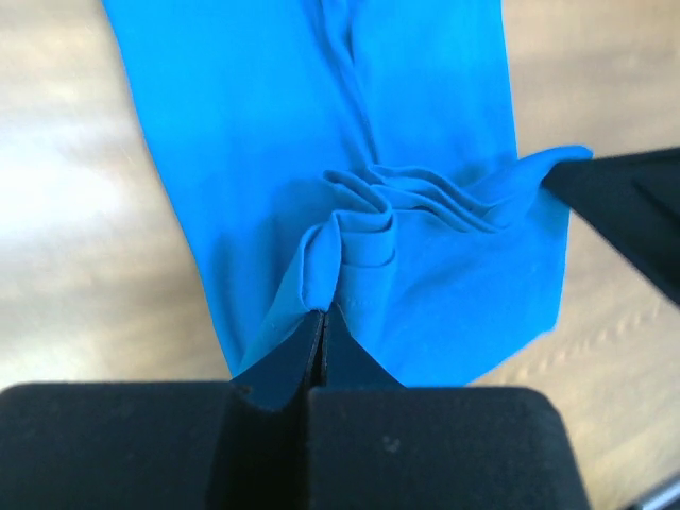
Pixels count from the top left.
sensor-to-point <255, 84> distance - 7.9 inches
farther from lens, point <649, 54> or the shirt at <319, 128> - point <649, 54>
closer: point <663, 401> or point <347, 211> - point <347, 211>
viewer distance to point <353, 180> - 8.2 inches
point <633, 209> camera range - 6.4 inches
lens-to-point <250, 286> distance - 8.2 inches
